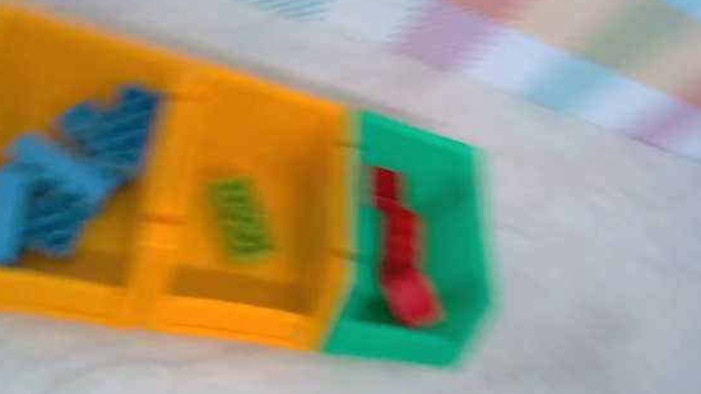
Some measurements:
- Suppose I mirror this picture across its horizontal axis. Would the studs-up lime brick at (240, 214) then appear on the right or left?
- left
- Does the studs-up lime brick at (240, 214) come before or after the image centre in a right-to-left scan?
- after
